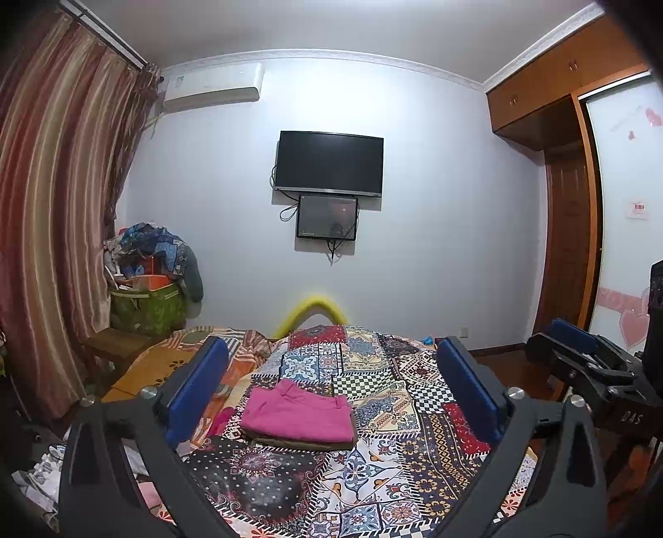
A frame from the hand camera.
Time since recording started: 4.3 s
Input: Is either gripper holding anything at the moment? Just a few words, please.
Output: No, they look empty.
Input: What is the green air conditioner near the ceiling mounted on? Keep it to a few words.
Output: It's white, mounted on the wall.
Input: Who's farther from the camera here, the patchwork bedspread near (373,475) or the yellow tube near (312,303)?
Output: yellow tube
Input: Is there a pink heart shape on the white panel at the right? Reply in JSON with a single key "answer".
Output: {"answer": "yes"}
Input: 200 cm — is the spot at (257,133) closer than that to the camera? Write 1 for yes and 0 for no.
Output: 1
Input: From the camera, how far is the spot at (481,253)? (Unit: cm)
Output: 183
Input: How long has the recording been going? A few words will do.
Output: 4.3 s
